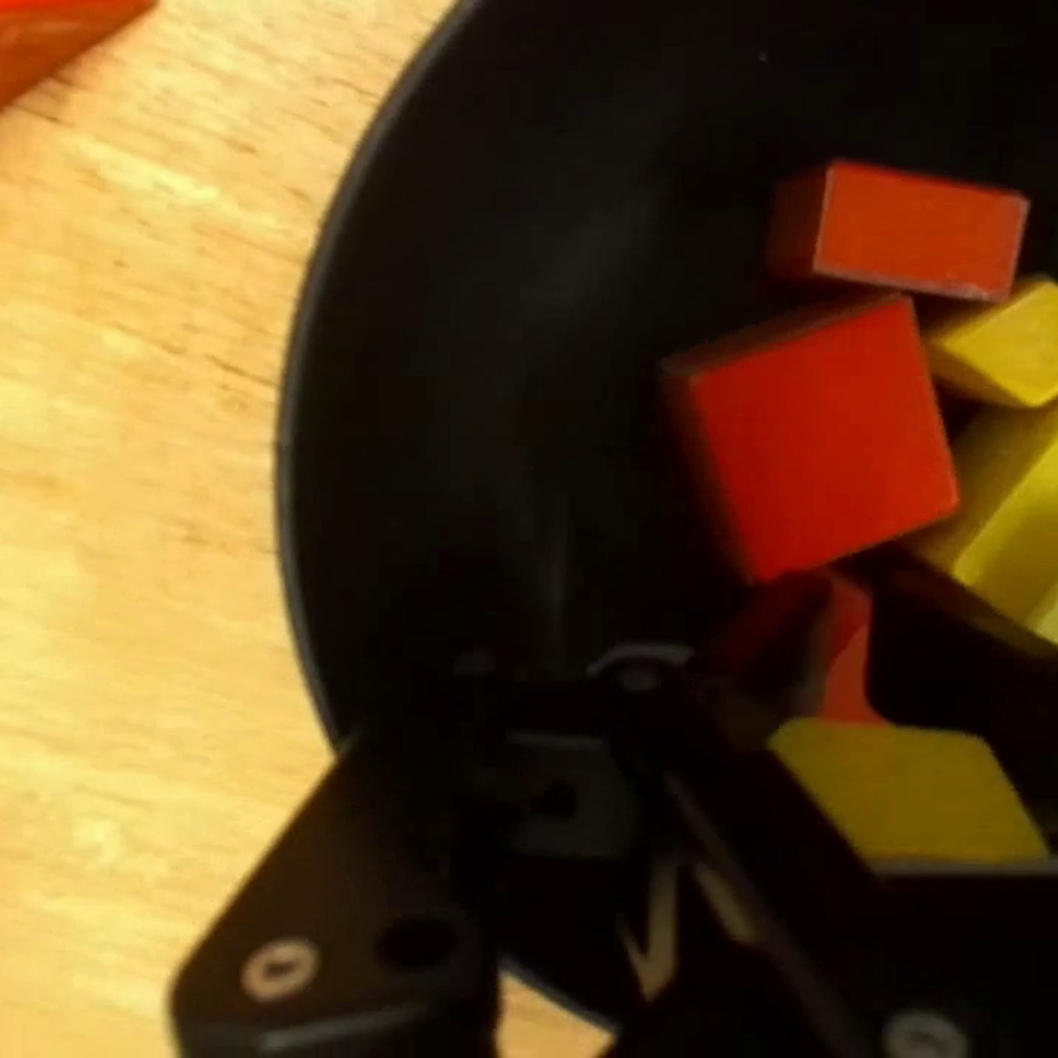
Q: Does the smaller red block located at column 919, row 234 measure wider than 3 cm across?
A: No
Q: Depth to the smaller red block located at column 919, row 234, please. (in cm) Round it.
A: 16 cm from the camera.
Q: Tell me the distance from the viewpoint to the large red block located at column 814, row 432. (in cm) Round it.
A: Looks like 16 cm.
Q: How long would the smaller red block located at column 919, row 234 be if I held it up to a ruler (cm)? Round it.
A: Best guess, 4 cm.
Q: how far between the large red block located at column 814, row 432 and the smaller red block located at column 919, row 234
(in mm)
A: That's roughly 33 mm.
